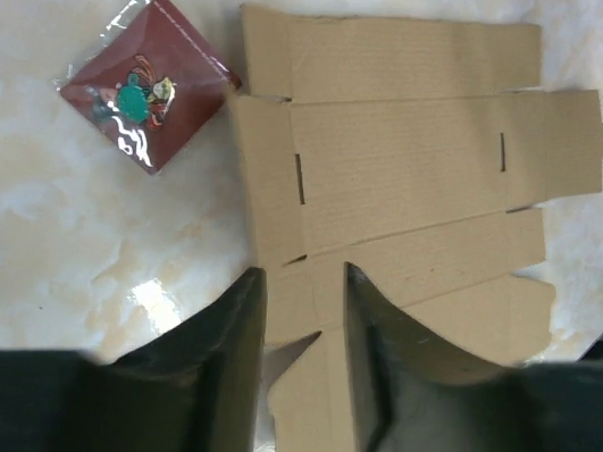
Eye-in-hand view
> What is the distance between the camera and the spot at (35, 177) in mm?
Around 212 mm.
> How far are the spot at (277, 301) and the spot at (371, 199) from each other in mm?
Around 91 mm.
> Can you see whether the spot at (295, 268) or the spot at (145, 9) is farther from the camera?
The spot at (295, 268).
> What is the depth separation between the spot at (66, 84) and the spot at (544, 282), the farther of the two in mm?
Around 166 mm.
